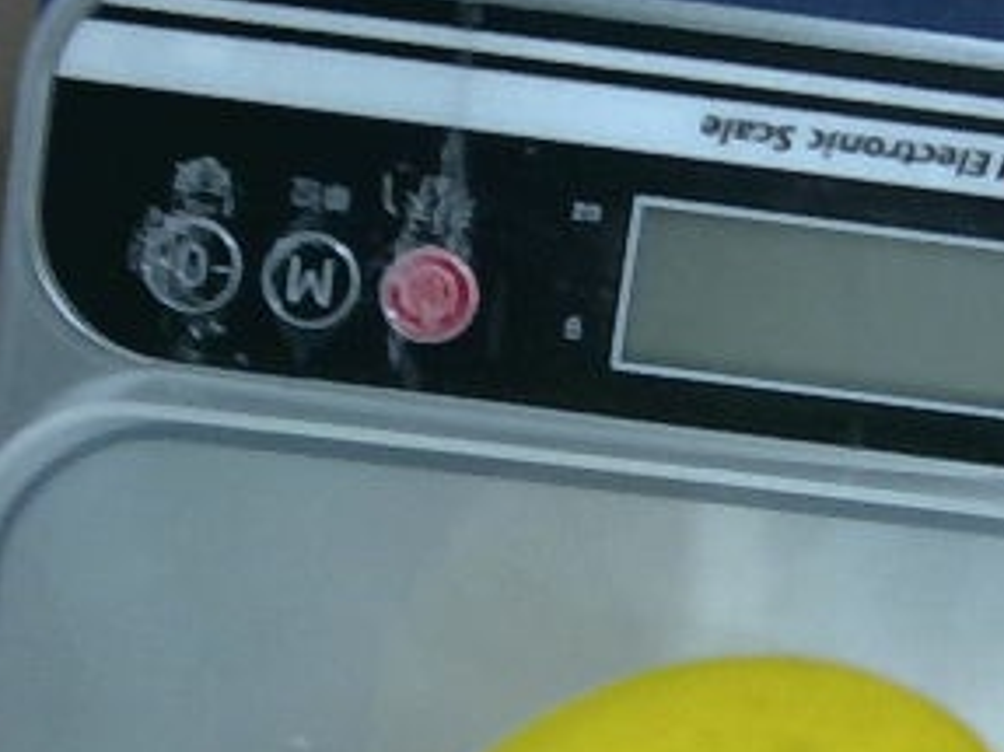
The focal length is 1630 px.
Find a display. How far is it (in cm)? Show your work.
Location: (753, 299)
Edges: (832, 393), (853, 226)
Size in the image = √((853 - 832)² + (393 - 226)²) = 168 px
True size ≈ 2.1 cm
Distance from the camera = focal length × true size / size in the image = 1630 × 2.1 / 168 = 20.4 cm
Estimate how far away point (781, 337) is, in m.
0.201
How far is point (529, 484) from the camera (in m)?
0.189
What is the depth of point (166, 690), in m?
0.191
